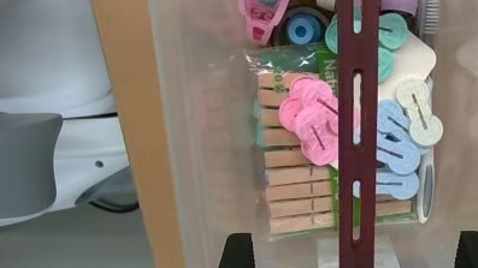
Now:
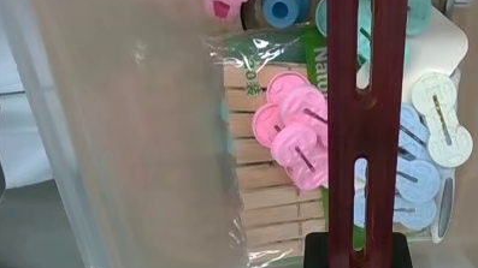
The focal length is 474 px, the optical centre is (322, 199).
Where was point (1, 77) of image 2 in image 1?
[50, 106]
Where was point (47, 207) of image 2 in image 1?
[53, 241]
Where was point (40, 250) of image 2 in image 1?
out of view
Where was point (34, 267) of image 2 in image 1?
out of view
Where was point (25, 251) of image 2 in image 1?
out of view
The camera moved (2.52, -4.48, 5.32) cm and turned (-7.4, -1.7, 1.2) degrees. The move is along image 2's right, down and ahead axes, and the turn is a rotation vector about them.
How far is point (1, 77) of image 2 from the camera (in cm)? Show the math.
In image 1: (50, 106)
Lens distortion: small
Without the rotation = (50, 106) rotated by (7.4, 1.7, -1.2) degrees = (57, 48)
Shift in x = 57 - 1 = 56 px
Pixels from centre = 57 - 322 = -265 px
Depth = (focal length * move right - pixels from centre * move ahead) / shift = (474 * 2.52 - (-265) * 5.32) / 56 = (1194.48 - (-1409.8)) / 56 = 2604.28 / 56 = 46.5 cm
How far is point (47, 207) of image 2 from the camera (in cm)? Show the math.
In image 1: (53, 241)
Lens distortion: small
Without the rotation = (53, 241) rotated by (7.4, 1.7, -1.2) degrees = (73, 185)
Shift in x = 73 - 47 = 26 px
Pixels from centre = 73 - 322 = -249 px
Depth = (focal length * move right - pixels from centre * move ahead) / shift = (474 * 2.52 - (-249) * 5.32) / 26 = (1194.48 - (-1324.68)) / 26 = 2519.16 / 26 = 96.9 cm
